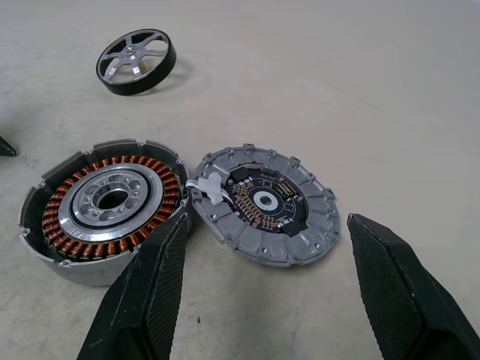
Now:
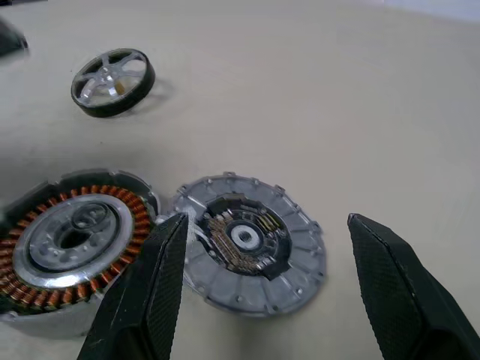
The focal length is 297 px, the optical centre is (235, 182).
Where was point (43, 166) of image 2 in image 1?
[75, 140]
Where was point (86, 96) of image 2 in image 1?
[111, 74]
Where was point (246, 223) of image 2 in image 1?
[266, 189]
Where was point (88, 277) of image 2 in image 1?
[127, 233]
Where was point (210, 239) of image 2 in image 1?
[235, 202]
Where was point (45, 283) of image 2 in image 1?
[89, 238]
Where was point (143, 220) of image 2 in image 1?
[172, 185]
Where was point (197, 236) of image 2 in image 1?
[224, 198]
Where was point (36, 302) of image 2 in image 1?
[84, 253]
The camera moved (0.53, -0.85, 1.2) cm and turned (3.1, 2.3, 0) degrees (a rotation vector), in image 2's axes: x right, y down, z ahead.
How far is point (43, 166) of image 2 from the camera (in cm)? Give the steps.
In image 1: (75, 140)
Lens distortion: small
Corrected for the turn = (75, 140) rotated by (-3.1, -2.3, 0) degrees = (60, 156)
Disparity in x = 60 - 43 = 17 px
Pixels from centre = 60 - 235 = -175 px
Depth = (focal length × move right - pixels from centre × move ahead) / disparity = (297 × 0.53 - (-175) × 1.2) / 17 = (157.41 - (-210)) / 17 = 367.41 / 17 = 21.6 cm
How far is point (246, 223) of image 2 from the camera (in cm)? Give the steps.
In image 1: (266, 189)
Lens distortion: small
Corrected for the turn = (266, 189) rotated by (-3.1, -2.3, 0) degrees = (254, 205)
Disparity in y = 205 - 223 = -18 px
Pixels from centre = 205 - 182 = 23 px
Depth = (focal length × move down - pixels from centre × move ahead) / disparity = (297 × (-0.85) - 23 × 1.2) / (-18) = (-252.45 - 27.6) / (-18) = -280.05 / (-18) = 15.6 cm
